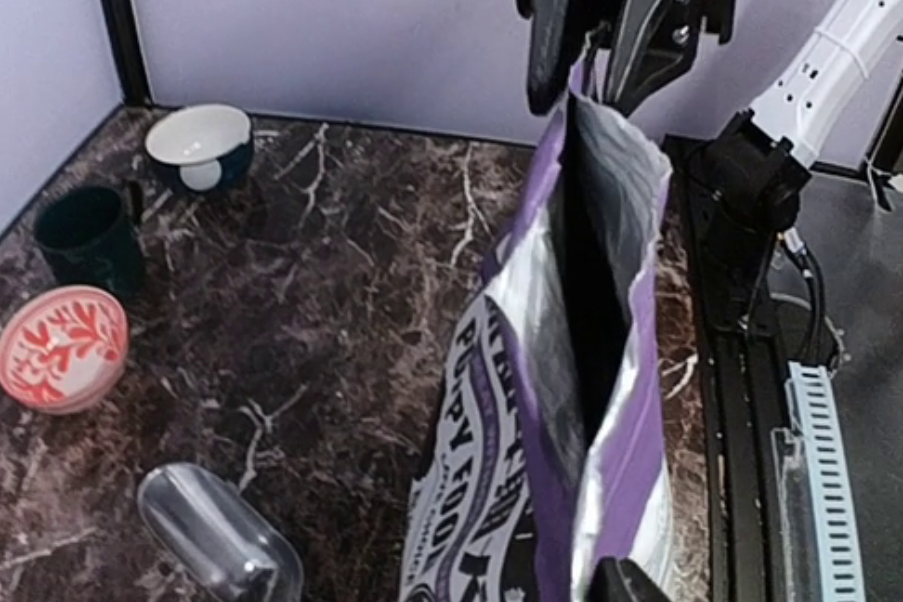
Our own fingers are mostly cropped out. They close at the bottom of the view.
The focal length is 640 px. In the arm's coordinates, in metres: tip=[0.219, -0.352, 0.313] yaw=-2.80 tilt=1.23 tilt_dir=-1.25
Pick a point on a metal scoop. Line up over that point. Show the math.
Metal scoop: pixel (192, 510)
Where the gripper would land: below the picture
Gap right in the picture ≈ -0.143 m
Gap up in the picture ≈ 0.118 m
Picture right, in the arm's axes = (cos(yaw), sin(yaw)) = (cos(-2.80), sin(-2.80)) = (-0.942, -0.335)
Picture up, in the arm's axes = (-sin(yaw), cos(yaw)) = (0.335, -0.942)
Move = gap right × picture right + gap up × picture up = -0.143 × (-0.942, -0.335) + 0.118 × (0.335, -0.942) = (0.174, -0.063) m
Goal = tip + move = (0.219, -0.352) + (0.174, -0.063) = (0.393, -0.415) m
Distance to move = √(0.174² + (-0.063)²) = 0.185 m
Lined up before the move (within 0.02 m)? 0.185 ≥ 0.02, so no
